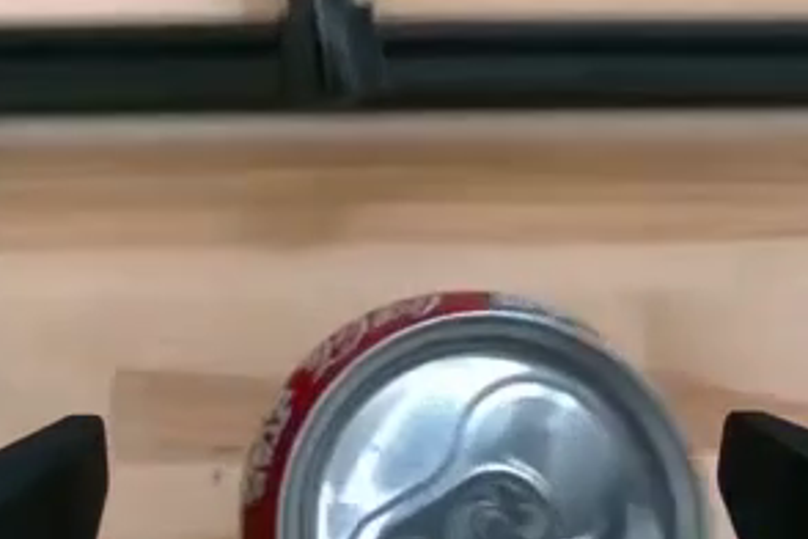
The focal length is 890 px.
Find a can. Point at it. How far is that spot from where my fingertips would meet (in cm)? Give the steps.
Where the fingertips would meet: at (423, 457), depth ≈ 11.0 cm
Can: at (479, 523), depth ≈ 10.8 cm
Forward = object depth − fingertip depth = 10.8 − 11.0 = -0.2 cm
Right of the fingertips ≈ 0.7 cm
Down from the fingertips ≈ 0.8 cm
Straight-line distance = √(forward² + right² + down²) = √((-0.2)² + 0.7² + 0.8²) = 1.1 cm
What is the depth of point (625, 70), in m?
0.24
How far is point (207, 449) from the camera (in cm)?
23.0
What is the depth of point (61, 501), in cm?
9.2
